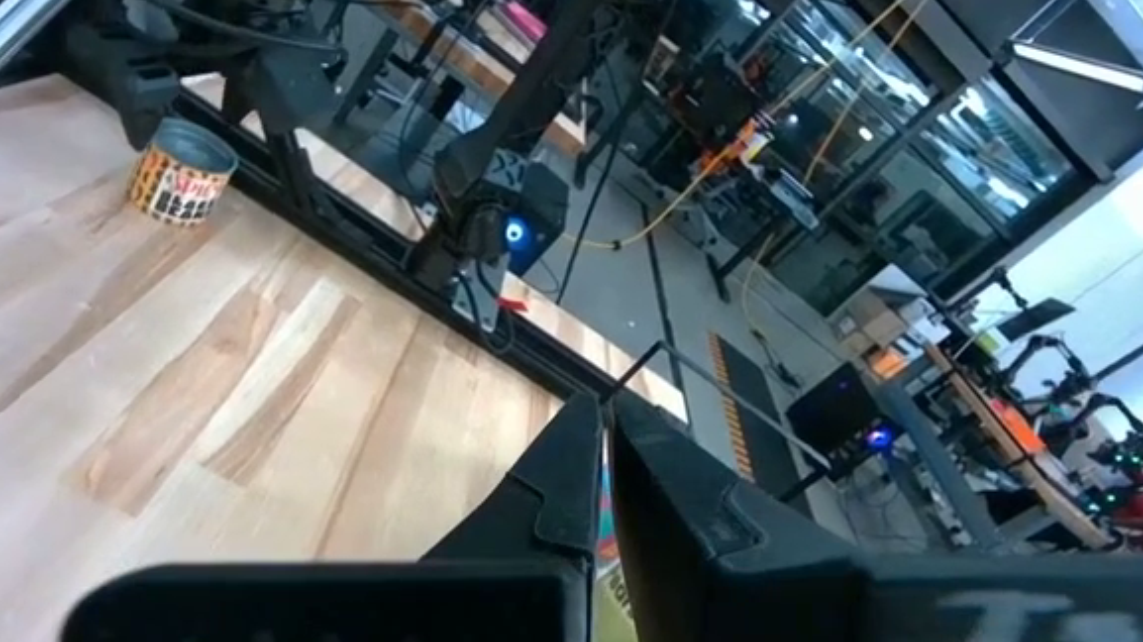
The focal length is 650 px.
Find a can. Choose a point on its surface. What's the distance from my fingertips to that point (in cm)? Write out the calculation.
Where the fingertips would meet: at (616, 434), depth ≈ 10.9 cm
Can: at (187, 165), depth ≈ 49.7 cm
Forward = object depth − fingertip depth = 49.7 − 10.9 = 38.8 cm
Right of the fingertips ≈ -29.4 cm
Down from the fingertips ≈ -14.2 cm
Straight-line distance = √(forward² + right² + down²) = √(38.8² + (-29.4)² + (-14.2)²) = 50.7 cm
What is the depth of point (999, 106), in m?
4.33
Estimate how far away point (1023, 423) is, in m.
3.08
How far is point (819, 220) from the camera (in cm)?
474.4
